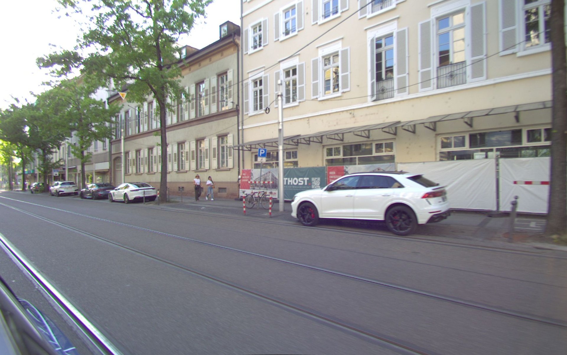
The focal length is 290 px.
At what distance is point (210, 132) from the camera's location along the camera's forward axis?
891 inches

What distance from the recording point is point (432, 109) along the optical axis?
1229 centimetres

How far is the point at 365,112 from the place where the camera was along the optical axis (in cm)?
1426

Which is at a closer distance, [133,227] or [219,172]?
[133,227]

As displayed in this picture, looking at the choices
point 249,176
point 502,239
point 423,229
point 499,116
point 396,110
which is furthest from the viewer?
point 249,176

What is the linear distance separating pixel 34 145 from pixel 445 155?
157 ft

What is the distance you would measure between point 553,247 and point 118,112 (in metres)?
34.6

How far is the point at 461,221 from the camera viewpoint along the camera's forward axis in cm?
952

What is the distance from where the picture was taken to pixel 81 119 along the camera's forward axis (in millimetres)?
29831

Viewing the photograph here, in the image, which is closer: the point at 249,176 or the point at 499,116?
the point at 499,116

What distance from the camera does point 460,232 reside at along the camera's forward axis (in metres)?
7.96

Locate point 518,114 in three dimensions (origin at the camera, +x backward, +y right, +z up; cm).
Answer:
(-1015, 825, 209)

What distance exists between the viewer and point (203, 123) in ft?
75.8

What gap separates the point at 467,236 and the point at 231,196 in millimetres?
15677

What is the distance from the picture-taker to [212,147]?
22368mm

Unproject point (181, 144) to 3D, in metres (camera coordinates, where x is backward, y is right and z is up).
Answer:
(-25.83, -8.59, 2.71)

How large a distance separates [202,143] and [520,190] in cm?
2014

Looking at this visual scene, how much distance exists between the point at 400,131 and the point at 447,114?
6.20ft

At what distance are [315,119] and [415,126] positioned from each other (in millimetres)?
5264

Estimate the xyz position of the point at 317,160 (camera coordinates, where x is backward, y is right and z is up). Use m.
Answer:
(-16.04, 2.11, 0.85)

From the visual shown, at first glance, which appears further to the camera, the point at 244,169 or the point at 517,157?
the point at 244,169

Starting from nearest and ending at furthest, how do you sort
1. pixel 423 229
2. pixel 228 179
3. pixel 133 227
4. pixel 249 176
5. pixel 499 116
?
pixel 423 229, pixel 133 227, pixel 499 116, pixel 249 176, pixel 228 179

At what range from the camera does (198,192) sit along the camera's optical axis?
786 inches
